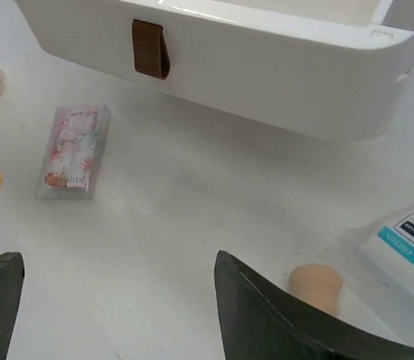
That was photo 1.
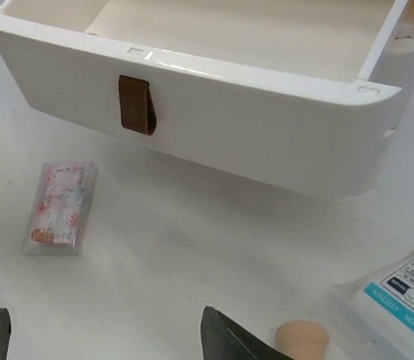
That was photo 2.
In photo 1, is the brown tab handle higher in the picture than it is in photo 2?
yes
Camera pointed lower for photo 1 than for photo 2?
yes
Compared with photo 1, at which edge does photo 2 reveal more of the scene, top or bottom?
top
